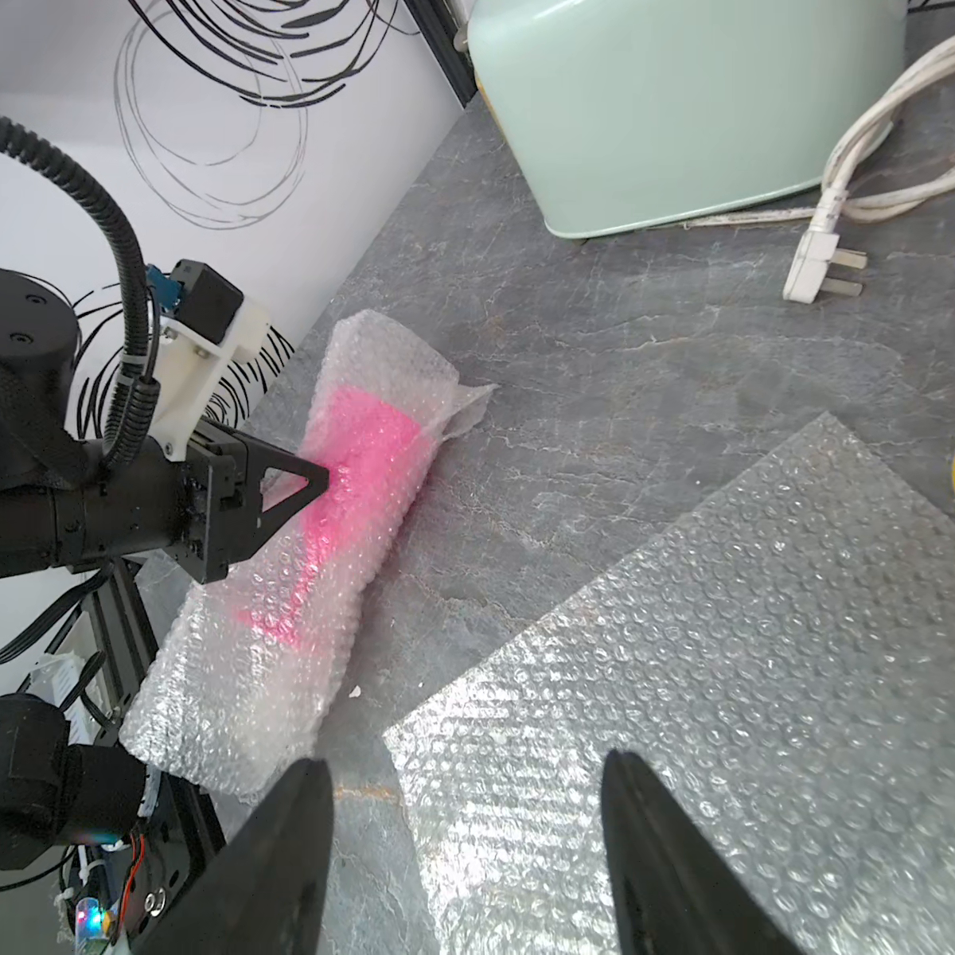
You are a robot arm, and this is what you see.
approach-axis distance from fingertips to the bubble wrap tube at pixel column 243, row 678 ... 19cm
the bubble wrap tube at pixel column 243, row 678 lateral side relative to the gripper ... left
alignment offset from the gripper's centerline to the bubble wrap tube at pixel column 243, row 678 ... left by 14cm, down by 17cm
